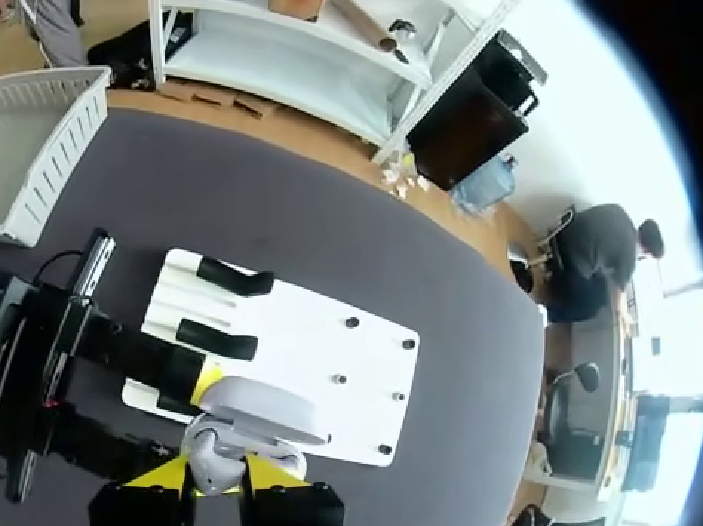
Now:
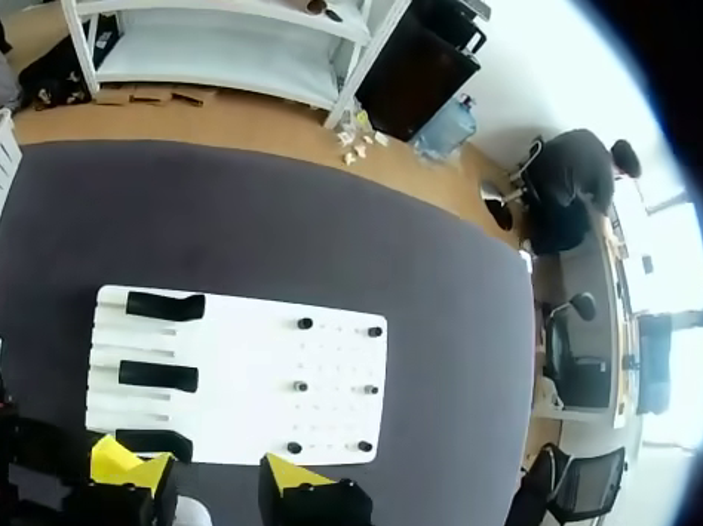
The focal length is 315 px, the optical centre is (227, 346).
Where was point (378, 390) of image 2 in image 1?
[404, 398]
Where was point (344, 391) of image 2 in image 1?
[376, 393]
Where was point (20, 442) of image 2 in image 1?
[117, 338]
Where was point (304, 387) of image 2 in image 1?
[343, 380]
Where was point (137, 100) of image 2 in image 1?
[199, 99]
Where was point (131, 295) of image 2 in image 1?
[204, 260]
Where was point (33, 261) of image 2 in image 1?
[104, 212]
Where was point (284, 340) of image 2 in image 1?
[332, 332]
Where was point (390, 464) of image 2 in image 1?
[402, 473]
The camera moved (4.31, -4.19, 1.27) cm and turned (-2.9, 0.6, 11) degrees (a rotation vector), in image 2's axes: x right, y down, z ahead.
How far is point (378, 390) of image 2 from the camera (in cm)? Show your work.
Same point in image 1: (404, 398)
Lens distortion: too large to triangulate
Estimated depth ≈ 30.2 cm
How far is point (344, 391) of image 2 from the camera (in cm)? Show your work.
Same point in image 1: (376, 393)
Lens distortion: too large to triangulate
Estimated depth ≈ 29.9 cm
